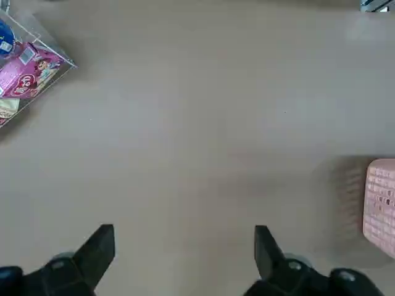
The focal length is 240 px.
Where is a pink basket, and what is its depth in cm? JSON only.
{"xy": [382, 205], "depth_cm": 59.7}
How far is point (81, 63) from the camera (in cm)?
59.7
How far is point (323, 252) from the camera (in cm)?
67.1
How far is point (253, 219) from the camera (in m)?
0.653
